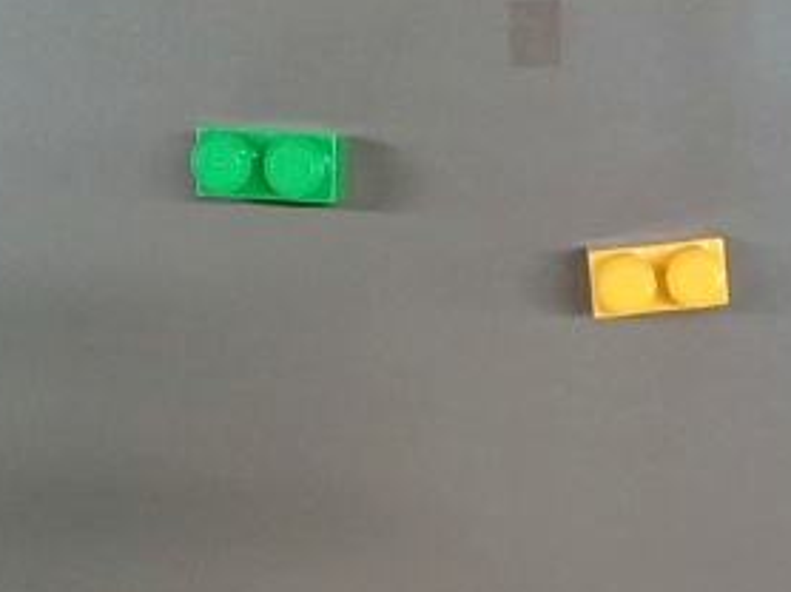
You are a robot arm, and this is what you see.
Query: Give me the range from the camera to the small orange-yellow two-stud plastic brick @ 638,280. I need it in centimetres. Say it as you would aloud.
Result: fifty centimetres
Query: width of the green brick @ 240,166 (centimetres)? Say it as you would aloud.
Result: three centimetres
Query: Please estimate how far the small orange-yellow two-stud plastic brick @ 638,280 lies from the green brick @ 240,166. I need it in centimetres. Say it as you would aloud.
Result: eighteen centimetres
